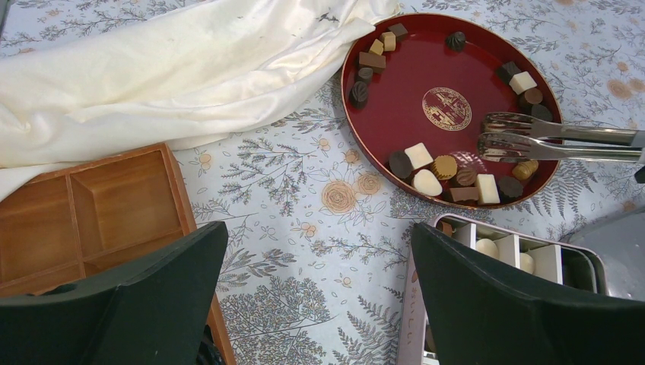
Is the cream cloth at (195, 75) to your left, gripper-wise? yep
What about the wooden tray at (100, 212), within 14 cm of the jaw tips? nope
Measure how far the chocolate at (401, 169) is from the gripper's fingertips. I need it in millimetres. The gap is 245 mm.
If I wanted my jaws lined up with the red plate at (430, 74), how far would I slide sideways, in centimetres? It comes to 15.2 cm right.
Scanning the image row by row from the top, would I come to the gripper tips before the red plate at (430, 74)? Nope.
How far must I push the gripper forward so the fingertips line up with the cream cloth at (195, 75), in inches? 10.0 in in the pointing direction.
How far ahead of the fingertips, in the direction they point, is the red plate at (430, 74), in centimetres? Around 33.4 cm to go.
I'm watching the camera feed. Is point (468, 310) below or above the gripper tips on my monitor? In the picture, point (468, 310) is below the gripper tips.
